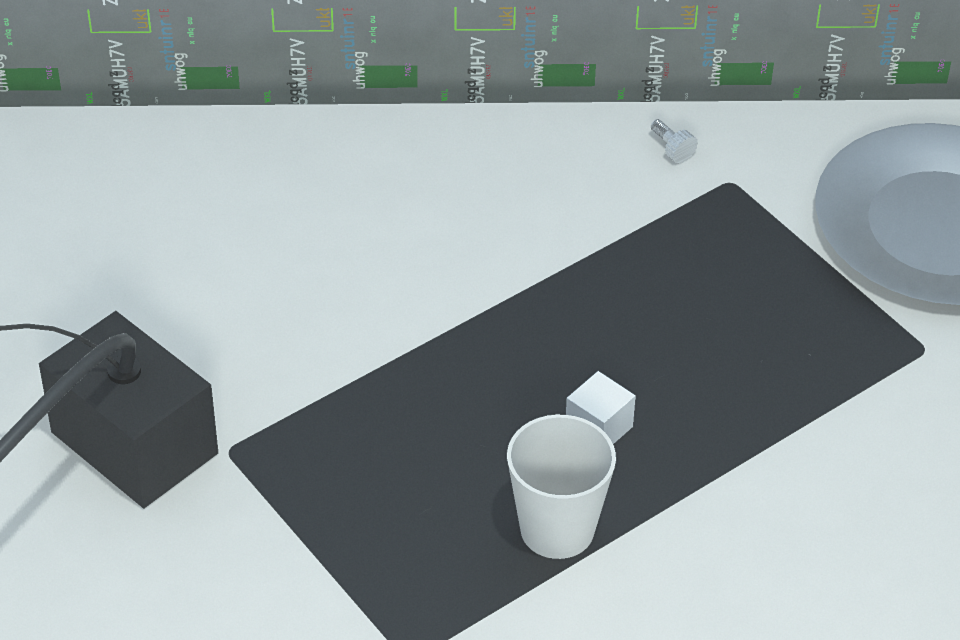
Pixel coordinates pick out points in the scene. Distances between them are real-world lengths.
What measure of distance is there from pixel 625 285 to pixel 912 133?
319mm

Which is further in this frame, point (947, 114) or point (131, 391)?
point (947, 114)

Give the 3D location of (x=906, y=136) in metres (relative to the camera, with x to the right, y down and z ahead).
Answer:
(0.383, -0.165, 2.171)

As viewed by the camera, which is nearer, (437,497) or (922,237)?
(437,497)

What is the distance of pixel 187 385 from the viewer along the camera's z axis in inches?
73.42

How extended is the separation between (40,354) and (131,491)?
0.180 meters

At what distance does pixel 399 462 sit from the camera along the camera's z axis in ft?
6.319

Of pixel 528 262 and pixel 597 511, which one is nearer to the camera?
pixel 597 511

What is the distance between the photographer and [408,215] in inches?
83.43

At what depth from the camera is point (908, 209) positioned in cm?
212.4

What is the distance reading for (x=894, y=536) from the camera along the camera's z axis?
1.883m

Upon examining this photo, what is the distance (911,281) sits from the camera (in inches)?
80.80

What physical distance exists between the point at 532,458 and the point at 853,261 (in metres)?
0.378

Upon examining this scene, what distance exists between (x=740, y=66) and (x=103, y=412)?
77.9 cm

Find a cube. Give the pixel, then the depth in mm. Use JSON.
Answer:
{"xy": [603, 405], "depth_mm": 1918}

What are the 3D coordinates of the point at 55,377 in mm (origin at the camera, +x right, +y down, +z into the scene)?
(-329, 45, 1873)

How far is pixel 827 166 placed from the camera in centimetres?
213.9

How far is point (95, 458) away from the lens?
1905mm
